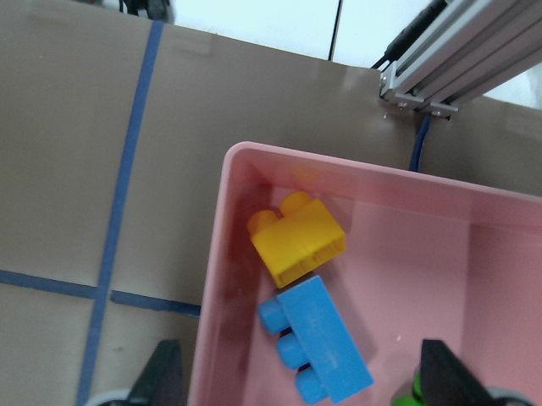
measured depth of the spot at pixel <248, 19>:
42.9 cm
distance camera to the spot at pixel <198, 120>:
34.3 cm
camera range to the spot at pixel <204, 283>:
33.4 cm
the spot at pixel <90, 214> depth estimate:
33.0 cm
